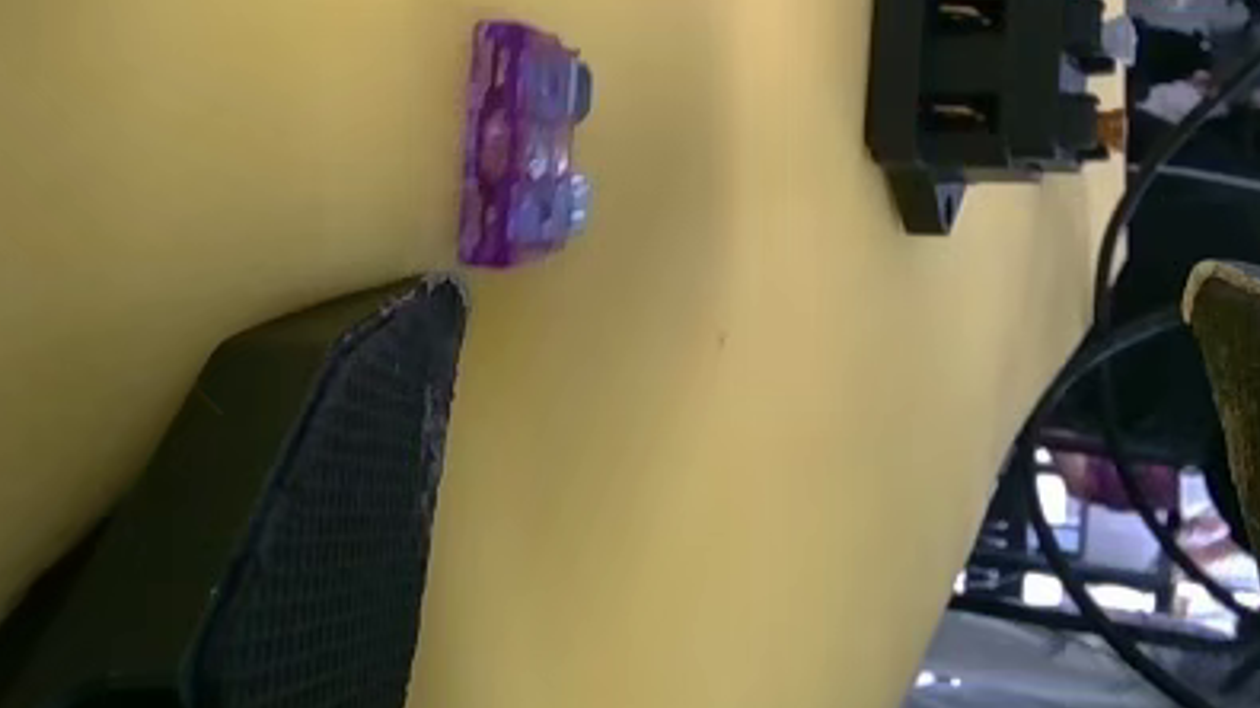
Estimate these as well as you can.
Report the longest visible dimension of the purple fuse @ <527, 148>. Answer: 1.9cm
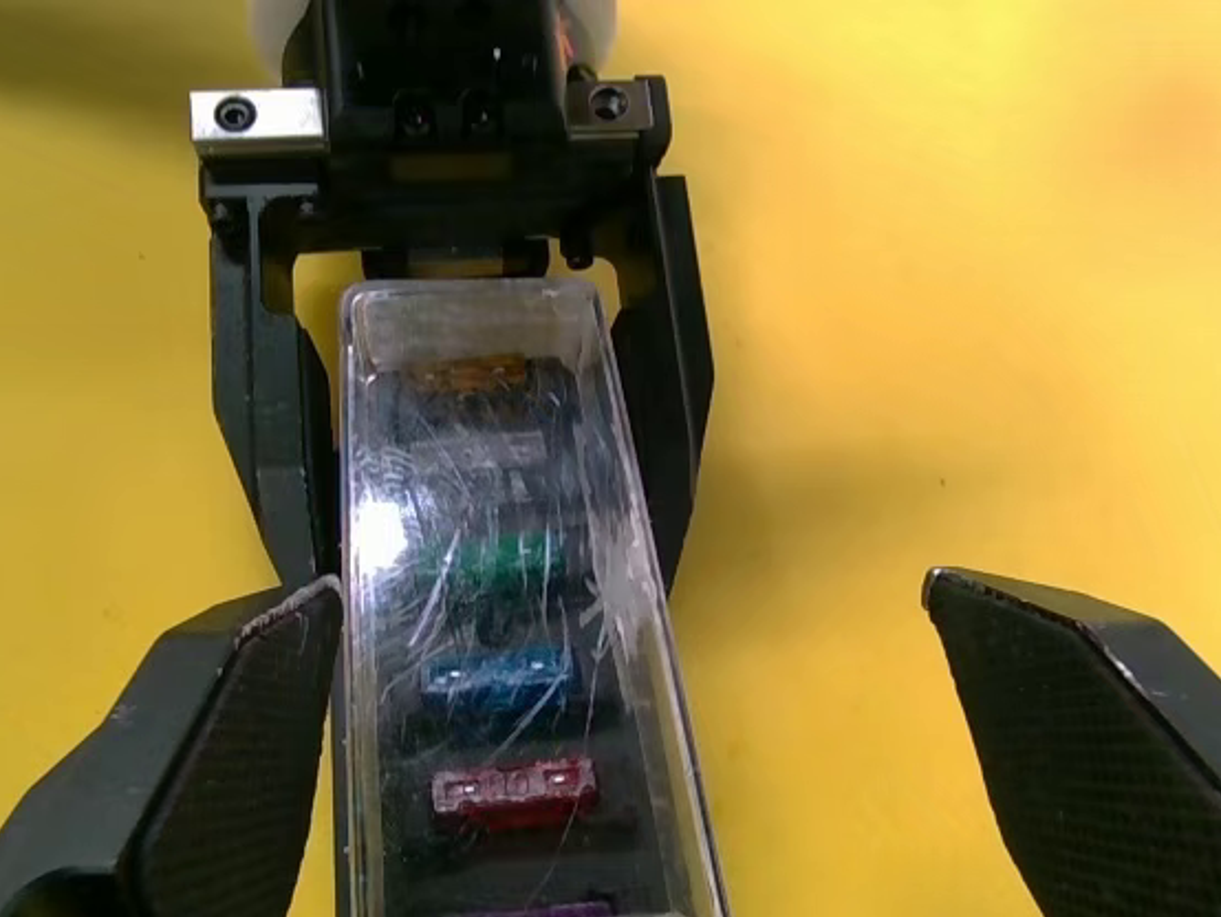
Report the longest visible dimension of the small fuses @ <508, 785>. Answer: 2.0cm
